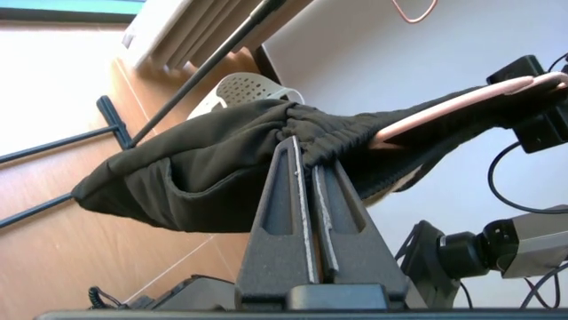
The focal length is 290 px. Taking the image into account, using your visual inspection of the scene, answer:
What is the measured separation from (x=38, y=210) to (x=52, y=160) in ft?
0.522

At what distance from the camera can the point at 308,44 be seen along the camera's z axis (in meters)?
1.581

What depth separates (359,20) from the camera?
140.8 centimetres

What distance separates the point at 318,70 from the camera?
1.572m

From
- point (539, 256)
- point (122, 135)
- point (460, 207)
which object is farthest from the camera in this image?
point (460, 207)

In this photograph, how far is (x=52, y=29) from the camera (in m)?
1.028

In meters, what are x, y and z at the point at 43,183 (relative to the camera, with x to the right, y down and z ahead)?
(-0.693, 0.073, 0.838)

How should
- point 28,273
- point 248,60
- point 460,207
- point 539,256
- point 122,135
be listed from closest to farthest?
1. point 539,256
2. point 28,273
3. point 122,135
4. point 460,207
5. point 248,60

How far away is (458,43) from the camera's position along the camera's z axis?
3.951 feet

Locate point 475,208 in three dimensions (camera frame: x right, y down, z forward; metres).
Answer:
(0.891, 0.227, 1.297)

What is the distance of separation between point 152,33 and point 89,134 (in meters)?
0.412

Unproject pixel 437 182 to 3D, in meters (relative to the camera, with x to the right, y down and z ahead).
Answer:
(0.766, 0.116, 1.392)

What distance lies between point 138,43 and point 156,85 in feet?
0.640

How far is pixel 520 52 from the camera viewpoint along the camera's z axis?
3.610 ft

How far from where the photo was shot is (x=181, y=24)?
1.013 m

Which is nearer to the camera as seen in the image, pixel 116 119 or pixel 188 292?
pixel 188 292

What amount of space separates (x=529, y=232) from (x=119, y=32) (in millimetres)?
1470

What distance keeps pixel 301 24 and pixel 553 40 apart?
1081mm

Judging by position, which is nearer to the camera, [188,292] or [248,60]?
[188,292]

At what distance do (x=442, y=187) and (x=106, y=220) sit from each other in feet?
4.651

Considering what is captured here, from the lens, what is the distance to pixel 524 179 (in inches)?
46.79

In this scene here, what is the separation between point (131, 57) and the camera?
112.1 centimetres

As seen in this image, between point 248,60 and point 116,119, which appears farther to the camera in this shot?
point 248,60
